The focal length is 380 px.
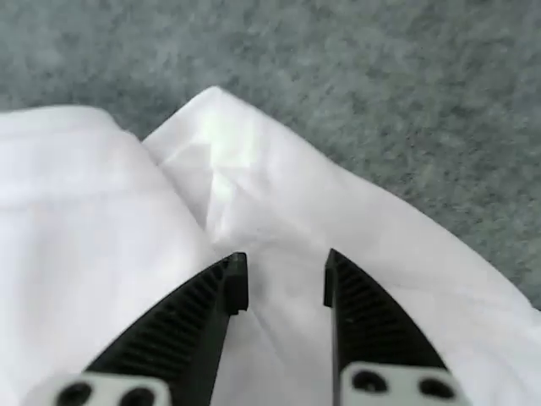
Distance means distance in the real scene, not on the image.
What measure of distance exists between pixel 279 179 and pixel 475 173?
0.266 feet

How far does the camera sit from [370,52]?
0.451 ft

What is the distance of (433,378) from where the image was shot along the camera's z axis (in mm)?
74

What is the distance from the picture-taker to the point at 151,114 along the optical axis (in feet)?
0.433

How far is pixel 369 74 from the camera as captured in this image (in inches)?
5.49

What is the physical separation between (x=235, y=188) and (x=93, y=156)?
0.156 ft

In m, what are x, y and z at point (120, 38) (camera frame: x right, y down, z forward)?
(-0.046, -0.052, 0.125)

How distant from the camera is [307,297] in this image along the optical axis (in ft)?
0.468

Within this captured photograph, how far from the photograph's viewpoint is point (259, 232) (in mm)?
141

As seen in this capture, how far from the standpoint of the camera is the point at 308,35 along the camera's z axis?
0.437 feet

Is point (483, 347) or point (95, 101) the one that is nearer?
point (95, 101)

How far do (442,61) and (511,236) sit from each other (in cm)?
8.2

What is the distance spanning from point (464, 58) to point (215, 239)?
0.372 feet

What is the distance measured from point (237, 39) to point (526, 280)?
162mm

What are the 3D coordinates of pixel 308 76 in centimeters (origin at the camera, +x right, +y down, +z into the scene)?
(1.6, -4.3, 13.7)

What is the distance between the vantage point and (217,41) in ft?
0.425

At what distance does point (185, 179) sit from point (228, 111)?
0.093 ft

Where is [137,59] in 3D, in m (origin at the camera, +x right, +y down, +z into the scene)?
(-0.041, -0.046, 0.127)

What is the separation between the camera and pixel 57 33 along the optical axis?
122 millimetres

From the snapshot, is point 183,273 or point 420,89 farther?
point 420,89
